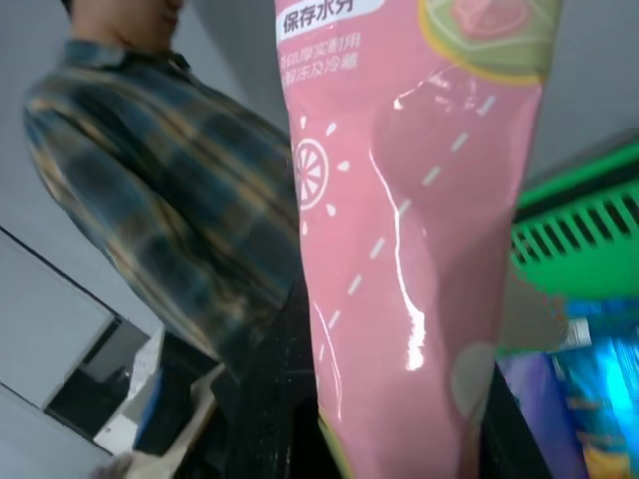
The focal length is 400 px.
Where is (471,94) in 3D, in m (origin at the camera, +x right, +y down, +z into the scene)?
(0.021, -0.020, 0.054)

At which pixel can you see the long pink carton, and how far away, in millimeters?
(419, 199), 54 millimeters

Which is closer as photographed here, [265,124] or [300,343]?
[300,343]

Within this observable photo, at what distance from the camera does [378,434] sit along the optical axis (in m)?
0.059

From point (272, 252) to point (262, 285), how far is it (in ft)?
0.167

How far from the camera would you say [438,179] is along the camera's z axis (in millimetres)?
55

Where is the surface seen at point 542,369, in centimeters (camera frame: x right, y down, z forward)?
(19.0, 11.0, 33.3)

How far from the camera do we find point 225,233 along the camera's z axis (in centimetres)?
56.4

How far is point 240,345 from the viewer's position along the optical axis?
47.5cm

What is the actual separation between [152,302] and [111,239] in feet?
0.301

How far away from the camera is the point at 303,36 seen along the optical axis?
6.0cm

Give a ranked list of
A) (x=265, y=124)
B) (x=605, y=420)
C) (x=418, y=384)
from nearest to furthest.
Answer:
(x=418, y=384), (x=605, y=420), (x=265, y=124)

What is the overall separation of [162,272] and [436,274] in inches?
18.31

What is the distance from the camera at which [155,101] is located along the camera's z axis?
561 mm

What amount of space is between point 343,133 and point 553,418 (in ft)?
1.124

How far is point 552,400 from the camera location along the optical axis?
31.4 cm

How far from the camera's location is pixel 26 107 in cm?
50.9

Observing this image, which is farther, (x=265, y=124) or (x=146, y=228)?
(x=265, y=124)
